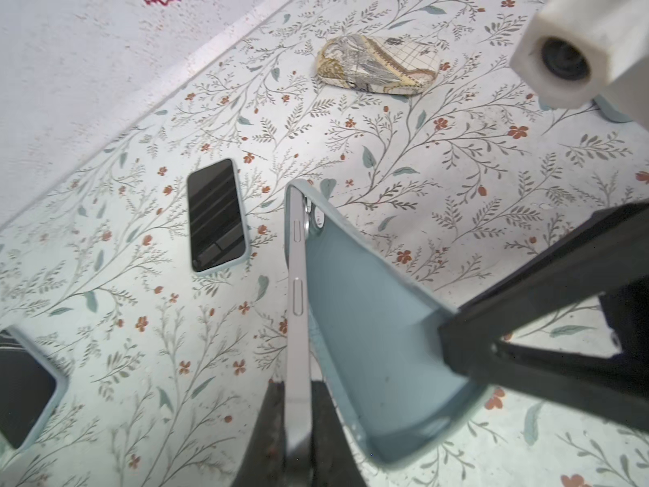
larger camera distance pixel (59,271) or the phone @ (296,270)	Pixel (59,271).
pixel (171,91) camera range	0.463 m.
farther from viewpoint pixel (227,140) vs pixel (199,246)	Pixel (227,140).
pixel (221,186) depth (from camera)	0.342 m.
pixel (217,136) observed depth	0.394 m.
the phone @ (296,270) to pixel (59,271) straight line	0.432 m.
